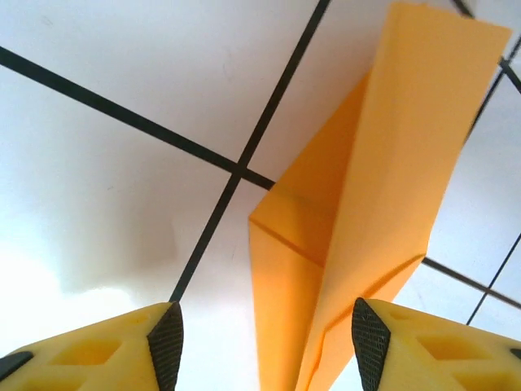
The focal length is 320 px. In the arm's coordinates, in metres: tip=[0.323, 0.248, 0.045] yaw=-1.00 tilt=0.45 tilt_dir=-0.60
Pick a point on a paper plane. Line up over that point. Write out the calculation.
Paper plane: at (366, 163)
Where the gripper would land: (229, 266)
Offset right in the picture: about 0.061 m
Offset up in the picture: about 0.034 m
Picture right, in the arm's axes = (cos(yaw), sin(yaw)) = (cos(-1.00), sin(-1.00)) = (0.540, -0.841)
Picture up, in the arm's axes = (-sin(yaw), cos(yaw)) = (0.841, 0.540)
Move = offset right * picture right + offset up * picture up = 0.061 * (0.540, -0.841) + 0.034 * (0.841, 0.540) = (0.062, -0.033) m
New position = tip + move = (0.323, 0.248) + (0.062, -0.033) = (0.385, 0.215) m
Length of the move = sqrt(0.062^2 + (-0.033)^2) = 0.070 m
Lined up before moving (within 0.02 m)? 0.070 >= 0.02, so no
